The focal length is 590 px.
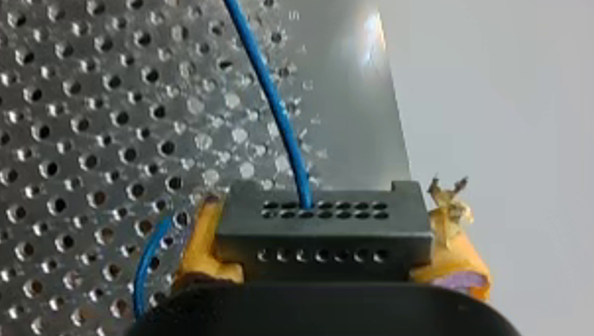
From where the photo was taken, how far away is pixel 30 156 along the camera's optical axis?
1.066 feet

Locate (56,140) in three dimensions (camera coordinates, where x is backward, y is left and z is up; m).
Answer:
(-0.326, 0.128, 0.014)

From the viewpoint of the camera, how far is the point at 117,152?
0.329 m

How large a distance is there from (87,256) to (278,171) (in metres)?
0.115

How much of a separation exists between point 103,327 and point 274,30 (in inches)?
7.60

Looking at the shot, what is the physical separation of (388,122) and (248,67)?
8.9 cm

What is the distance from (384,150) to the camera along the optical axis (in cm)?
35.4

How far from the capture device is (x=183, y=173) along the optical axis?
334 mm

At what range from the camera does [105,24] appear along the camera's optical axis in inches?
13.25

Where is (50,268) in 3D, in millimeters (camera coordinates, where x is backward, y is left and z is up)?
(-327, 133, -55)

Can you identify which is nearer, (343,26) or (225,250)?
(225,250)

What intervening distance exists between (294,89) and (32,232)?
162 millimetres

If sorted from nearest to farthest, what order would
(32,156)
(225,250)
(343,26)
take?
(225,250)
(32,156)
(343,26)

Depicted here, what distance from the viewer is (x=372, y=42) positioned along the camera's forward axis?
357mm

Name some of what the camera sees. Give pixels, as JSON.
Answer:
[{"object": "blue cable", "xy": [256, 63]}, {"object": "dark grey connector", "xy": [319, 230]}]

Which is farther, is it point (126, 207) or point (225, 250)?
point (126, 207)

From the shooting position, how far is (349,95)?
35.2 centimetres

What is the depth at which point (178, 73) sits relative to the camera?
0.335 m
